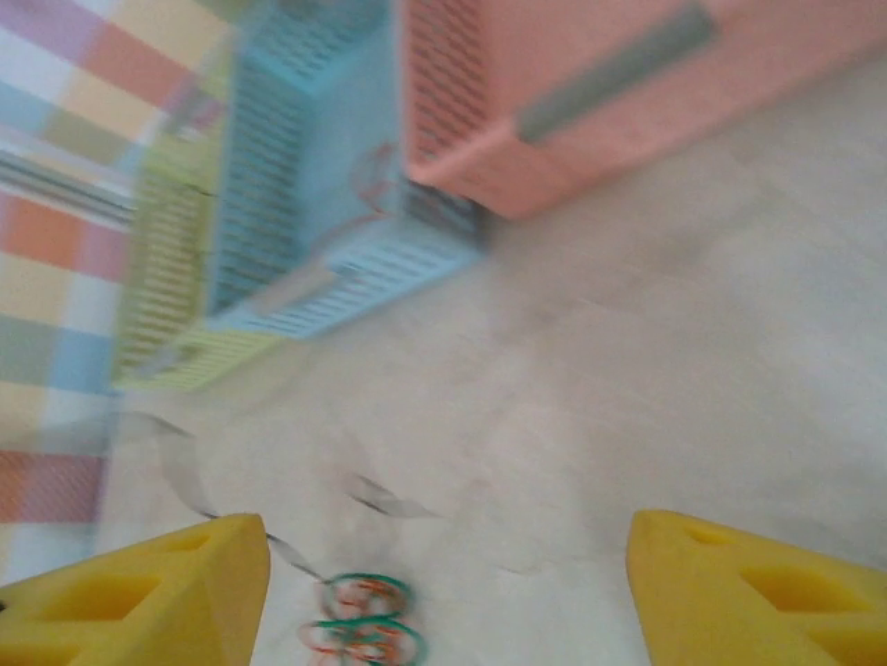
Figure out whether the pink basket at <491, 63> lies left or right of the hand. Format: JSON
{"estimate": "right"}

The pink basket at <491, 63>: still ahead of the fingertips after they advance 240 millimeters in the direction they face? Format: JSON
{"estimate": true}

